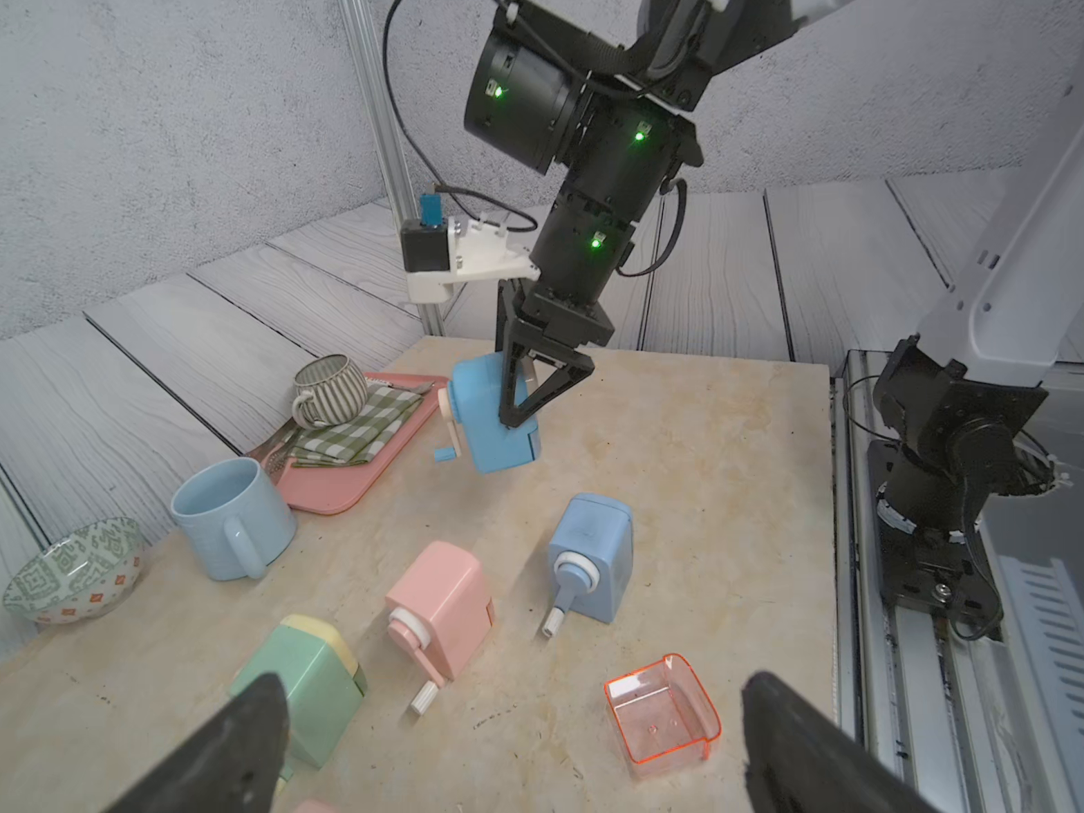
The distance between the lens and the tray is thirty-two centimetres.
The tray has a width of seven centimetres.
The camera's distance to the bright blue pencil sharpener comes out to thirty-six centimetres.
